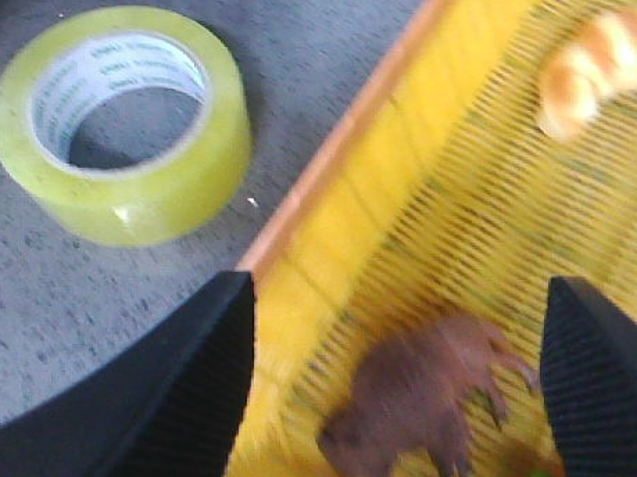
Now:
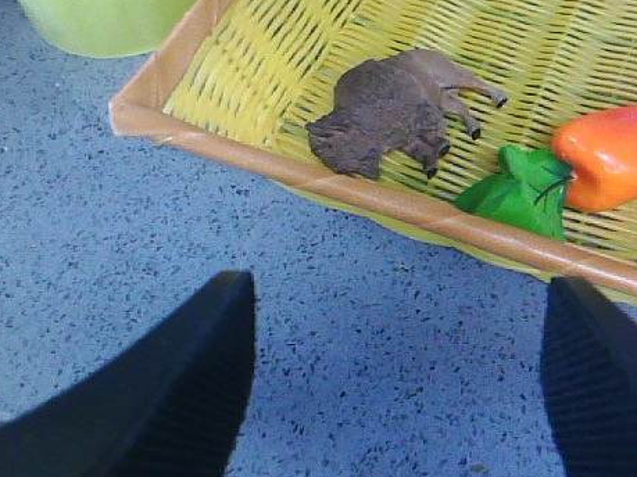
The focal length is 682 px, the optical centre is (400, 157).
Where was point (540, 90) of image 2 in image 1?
hidden
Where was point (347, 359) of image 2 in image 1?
out of view
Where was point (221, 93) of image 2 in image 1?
hidden
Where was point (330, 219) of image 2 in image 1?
out of view
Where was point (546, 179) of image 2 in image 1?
out of view
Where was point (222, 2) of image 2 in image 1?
hidden
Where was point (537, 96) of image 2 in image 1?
hidden
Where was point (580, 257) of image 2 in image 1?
out of view
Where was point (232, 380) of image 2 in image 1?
on the gripper
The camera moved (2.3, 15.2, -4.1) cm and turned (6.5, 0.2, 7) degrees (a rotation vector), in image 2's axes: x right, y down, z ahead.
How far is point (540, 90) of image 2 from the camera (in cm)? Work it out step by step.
In image 1: hidden, so can't triangulate
Estimated depth ≈ 34.3 cm
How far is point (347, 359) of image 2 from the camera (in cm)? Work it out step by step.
In image 1: out of view, so can't triangulate
Estimated depth ≈ 27.4 cm
